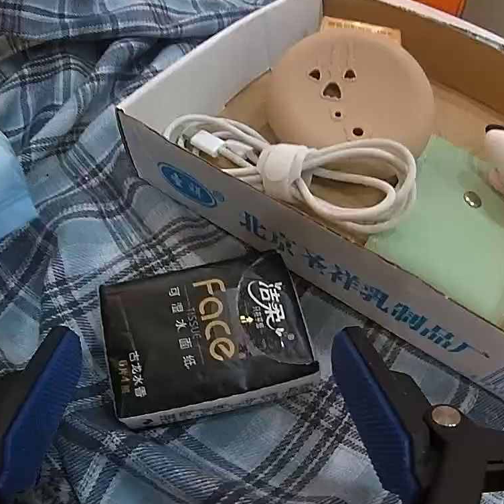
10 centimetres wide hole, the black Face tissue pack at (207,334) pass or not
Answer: Yes.
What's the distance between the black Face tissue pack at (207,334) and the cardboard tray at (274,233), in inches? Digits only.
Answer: 1.7
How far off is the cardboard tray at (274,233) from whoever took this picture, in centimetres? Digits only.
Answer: 14.5
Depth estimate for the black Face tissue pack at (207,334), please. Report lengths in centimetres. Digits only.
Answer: 12.5
